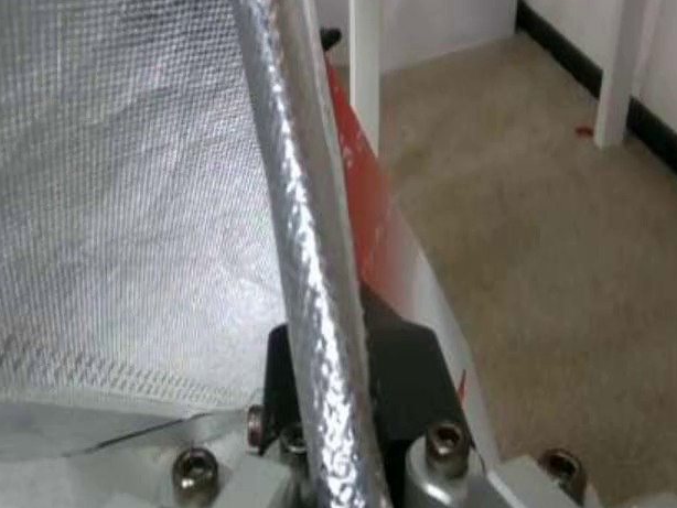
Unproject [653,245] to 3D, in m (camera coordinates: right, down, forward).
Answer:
(0.548, -0.010, 0.973)

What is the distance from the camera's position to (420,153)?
1.229 metres

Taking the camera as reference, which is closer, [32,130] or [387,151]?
[32,130]

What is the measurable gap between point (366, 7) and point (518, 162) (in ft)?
1.474

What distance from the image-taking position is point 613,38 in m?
1.060

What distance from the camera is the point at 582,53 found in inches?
51.78

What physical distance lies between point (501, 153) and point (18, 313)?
1.135 m

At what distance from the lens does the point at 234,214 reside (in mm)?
178

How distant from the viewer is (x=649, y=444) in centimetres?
74.4

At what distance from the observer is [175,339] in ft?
0.608

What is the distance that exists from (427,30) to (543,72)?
302mm

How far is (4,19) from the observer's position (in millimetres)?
137

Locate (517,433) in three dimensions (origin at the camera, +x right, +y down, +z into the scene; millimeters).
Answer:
(253, 192, 767)

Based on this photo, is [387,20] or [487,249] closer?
[487,249]

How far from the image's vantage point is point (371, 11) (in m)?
0.916

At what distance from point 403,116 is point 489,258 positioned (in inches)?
17.05

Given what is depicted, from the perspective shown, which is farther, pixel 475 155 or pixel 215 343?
pixel 475 155
